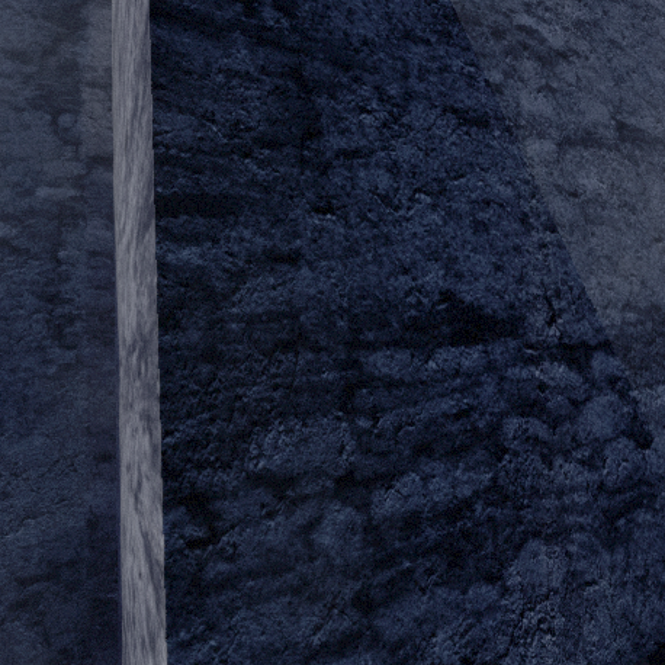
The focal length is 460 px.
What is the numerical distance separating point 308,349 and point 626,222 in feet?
5.73

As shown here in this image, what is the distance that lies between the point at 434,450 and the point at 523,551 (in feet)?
1.56

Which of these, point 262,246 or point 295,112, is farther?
point 295,112

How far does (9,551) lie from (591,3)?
4.63m

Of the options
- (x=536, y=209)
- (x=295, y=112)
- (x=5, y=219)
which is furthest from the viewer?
(x=5, y=219)

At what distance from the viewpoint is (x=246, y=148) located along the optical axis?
1371mm

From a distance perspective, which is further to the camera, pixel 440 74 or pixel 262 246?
pixel 440 74

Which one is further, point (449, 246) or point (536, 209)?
point (536, 209)

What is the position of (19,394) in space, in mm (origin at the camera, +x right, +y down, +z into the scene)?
(-2154, 420, 3063)

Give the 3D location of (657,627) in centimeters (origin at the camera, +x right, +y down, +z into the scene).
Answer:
(119, 109, 185)

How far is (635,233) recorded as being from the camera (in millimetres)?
2235

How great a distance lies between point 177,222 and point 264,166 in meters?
0.34

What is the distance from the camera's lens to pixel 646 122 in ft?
8.06

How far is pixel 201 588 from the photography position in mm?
1128

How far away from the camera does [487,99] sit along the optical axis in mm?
1917

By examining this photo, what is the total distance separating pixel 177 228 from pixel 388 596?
3.90 ft

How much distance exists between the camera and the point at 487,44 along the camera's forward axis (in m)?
1.98

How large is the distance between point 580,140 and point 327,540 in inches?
80.0

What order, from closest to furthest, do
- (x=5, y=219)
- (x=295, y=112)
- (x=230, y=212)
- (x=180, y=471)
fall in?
(x=180, y=471) → (x=230, y=212) → (x=295, y=112) → (x=5, y=219)

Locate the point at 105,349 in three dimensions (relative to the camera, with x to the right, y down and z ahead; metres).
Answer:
(-1.70, 0.12, 3.35)

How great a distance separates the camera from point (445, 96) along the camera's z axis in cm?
181

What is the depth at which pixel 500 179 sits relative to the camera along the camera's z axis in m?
1.87

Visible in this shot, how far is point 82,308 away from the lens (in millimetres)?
3320
